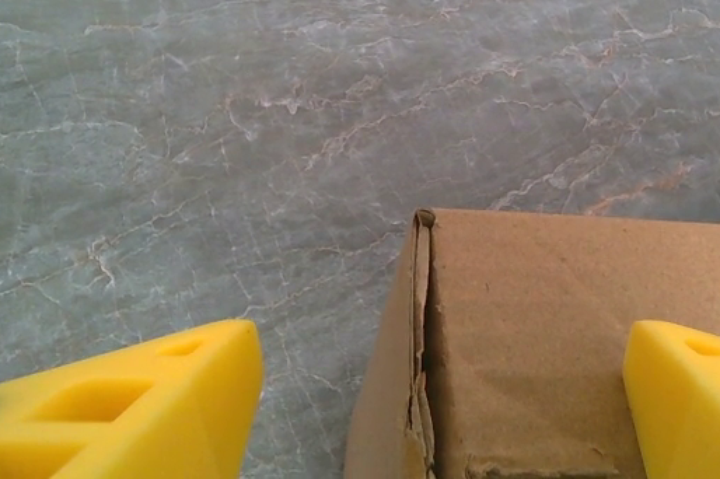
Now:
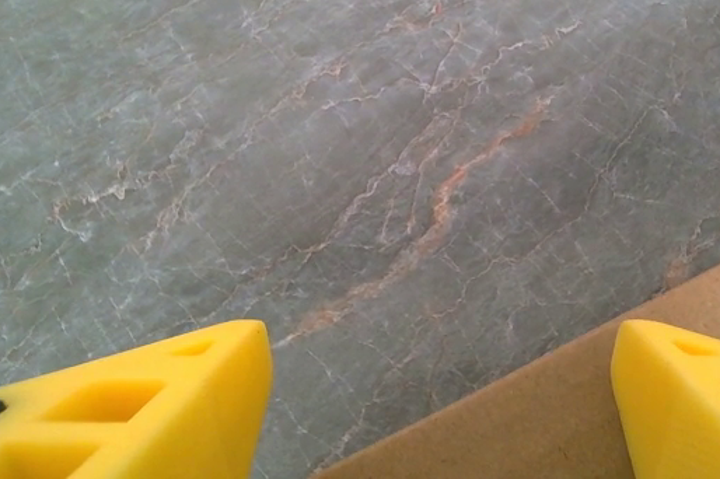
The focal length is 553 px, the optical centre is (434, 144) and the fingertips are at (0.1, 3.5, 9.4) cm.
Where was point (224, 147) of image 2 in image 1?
[398, 102]
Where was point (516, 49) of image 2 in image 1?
[669, 114]
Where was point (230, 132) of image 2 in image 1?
[406, 90]
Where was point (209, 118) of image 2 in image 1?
[389, 70]
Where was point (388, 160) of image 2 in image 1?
[544, 169]
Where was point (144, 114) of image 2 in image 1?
[329, 44]
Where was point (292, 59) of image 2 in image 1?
[474, 47]
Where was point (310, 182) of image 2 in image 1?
[471, 163]
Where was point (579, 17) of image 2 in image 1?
out of view
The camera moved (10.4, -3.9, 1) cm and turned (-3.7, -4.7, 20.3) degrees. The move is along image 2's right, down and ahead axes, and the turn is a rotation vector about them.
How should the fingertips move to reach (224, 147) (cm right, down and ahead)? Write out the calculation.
In image 1: (398, 102)
Lens distortion: small
With the camera's turn undone = (398, 102) rotated by (3.7, 4.7, -20.3) degrees = (424, 74)
Shift in x = 424 - 224 = 200 px
Pixels from centre = 424 - 434 = -10 px
Depth = (focal length * move right - pixels from centre * move ahead) / shift = (553 * 10.4 - (-10) * 1) / 200 = (5751.2 - (-10)) / 200 = 5761.2 / 200 = 28.8 cm
Right of the camera = (x - centre x) * depth / focal length = (224 - 434) * 28.8 / 553 = -10.9 cm
Down from the camera = (y - centre y) * depth / focal length = (147 - 144) * 28.8 / 553 = 0.2 cm
From the fingertips = (right, down, depth) - fingertips = (-10.9, 0.2, 28.8) - (0.1, 3.5, 9.4) = (-11.0, -3.3, 19.4) cm
Between the fingers? no
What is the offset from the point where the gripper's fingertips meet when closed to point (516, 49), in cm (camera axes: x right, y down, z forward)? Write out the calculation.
In image 1: (669, 114)
Lens distortion: small
With the camera's turn undone = (669, 114) rotated by (3.7, 4.7, -20.3) degrees = (693, -15)
Shift in x = 693 - 516 = 177 px
Pixels from centre = 693 - 434 = 259 px
Depth = (focal length * move right - pixels from centre * move ahead) / shift = (553 * 10.4 - 259 * 1) / 177 = (5751.2 - 259) / 177 = 5492.2 / 177 = 31.0 cm
Right of the camera = (x - centre x) * depth / focal length = (516 - 434) * 31.0 / 553 = 4.6 cm
Down from the camera = (y - centre y) * depth / focal length = (49 - 144) * 31.0 / 553 = -5.3 cm
From the fingertips = (right, down, depth) - fingertips = (4.6, -5.3, 31.0) - (0.1, 3.5, 9.4) = (4.5, -8.8, 21.6) cm
Between the fingers? no
